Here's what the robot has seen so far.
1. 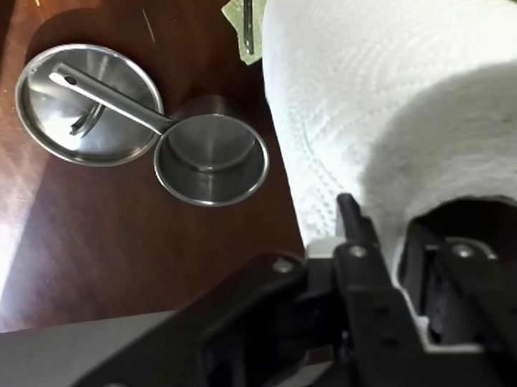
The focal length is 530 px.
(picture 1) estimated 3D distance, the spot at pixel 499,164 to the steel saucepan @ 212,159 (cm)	65
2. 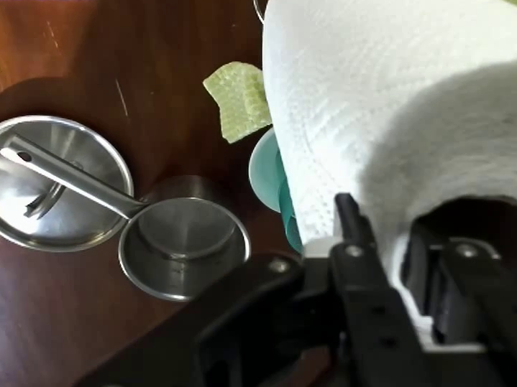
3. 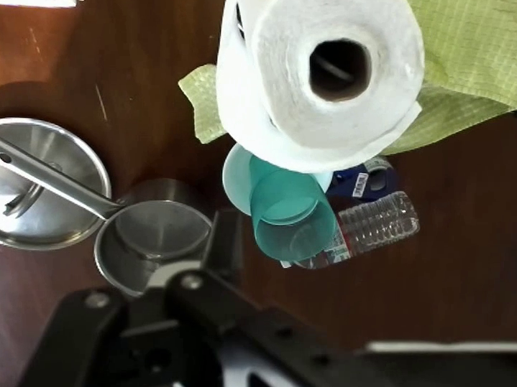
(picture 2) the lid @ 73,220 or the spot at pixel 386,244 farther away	lid @ 73,220
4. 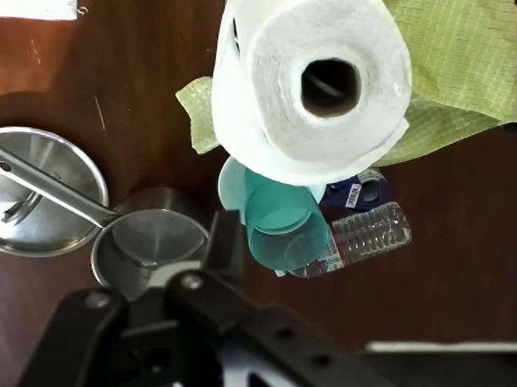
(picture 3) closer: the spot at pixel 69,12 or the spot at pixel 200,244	spot at pixel 69,12
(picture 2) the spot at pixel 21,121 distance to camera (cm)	59
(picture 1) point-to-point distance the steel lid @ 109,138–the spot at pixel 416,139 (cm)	67
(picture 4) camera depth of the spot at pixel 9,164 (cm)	55
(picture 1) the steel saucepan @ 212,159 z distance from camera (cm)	78
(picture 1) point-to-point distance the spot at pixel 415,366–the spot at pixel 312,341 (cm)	5
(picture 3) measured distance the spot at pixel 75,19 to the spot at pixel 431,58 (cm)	39
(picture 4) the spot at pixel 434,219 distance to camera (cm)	77
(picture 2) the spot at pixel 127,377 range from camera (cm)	9
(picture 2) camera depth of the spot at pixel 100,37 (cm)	56
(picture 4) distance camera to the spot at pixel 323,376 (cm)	8
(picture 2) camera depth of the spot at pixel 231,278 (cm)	12
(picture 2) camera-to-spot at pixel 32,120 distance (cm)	59
